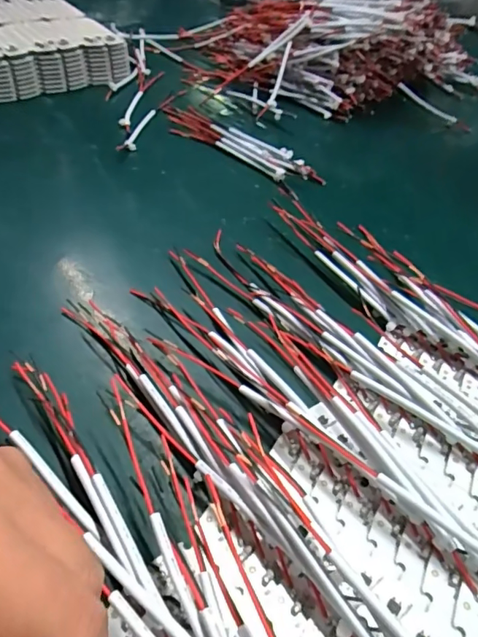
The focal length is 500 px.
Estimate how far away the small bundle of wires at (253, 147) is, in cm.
44.6
